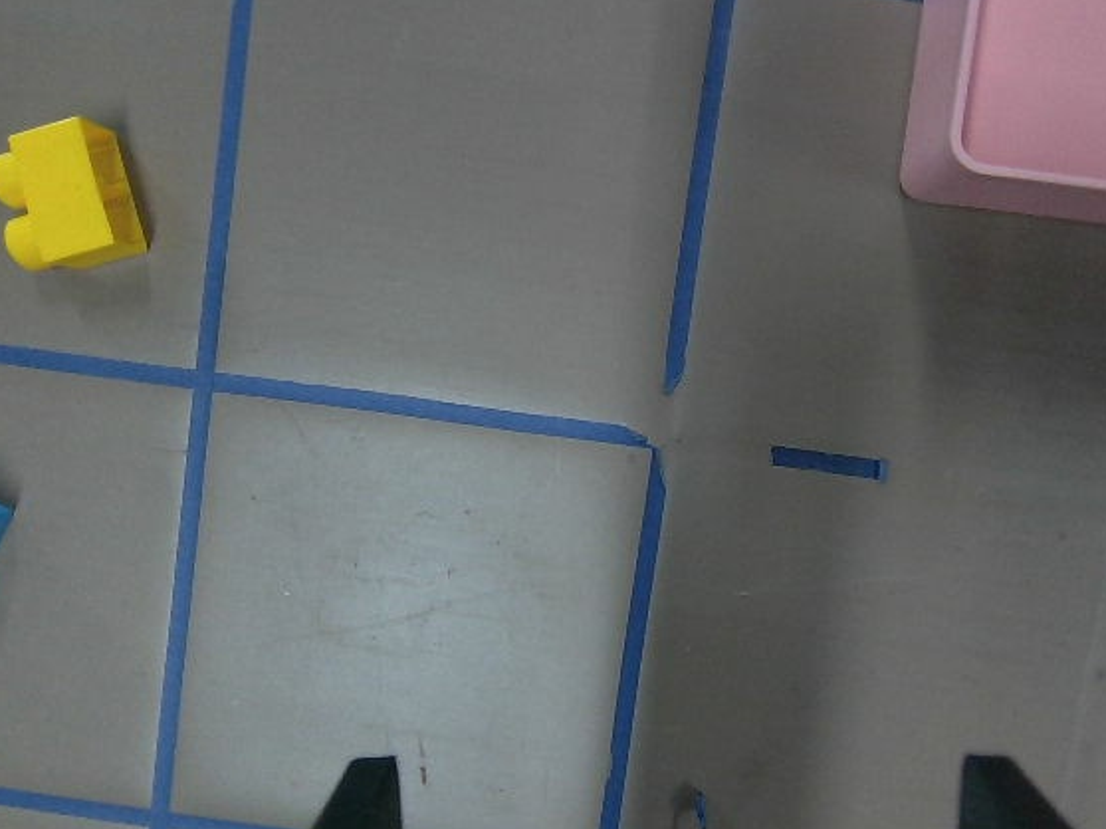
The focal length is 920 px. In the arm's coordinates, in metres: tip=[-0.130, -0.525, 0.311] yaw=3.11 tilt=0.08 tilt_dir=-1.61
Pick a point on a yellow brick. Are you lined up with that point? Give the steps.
Yellow brick: pixel (66, 197)
Going straight down, the gripper lands at: (644, 530)
Gap right in the picture ~ -0.276 m
Gap up in the picture ~ 0.171 m
Picture right, in the arm's axes = (cos(yaw), sin(yaw)) = (cos(3.11), sin(3.11)) = (-1.000, 0.032)
Picture up, in the arm's axes = (-sin(yaw), cos(yaw)) = (-0.032, -1.000)
Move = gap right * picture right + gap up * picture up = -0.276 * (-1.000, 0.032) + 0.171 * (-0.032, -1.000) = (0.271, -0.180) m
New position = tip + move = (-0.130, -0.525) + (0.271, -0.180) = (0.141, -0.705) m
Distance to move = sqrt(0.271**2 + (-0.180)**2) = 0.325 m
Lined up (within 0.02 m)? 0.325 >= 0.02, so no
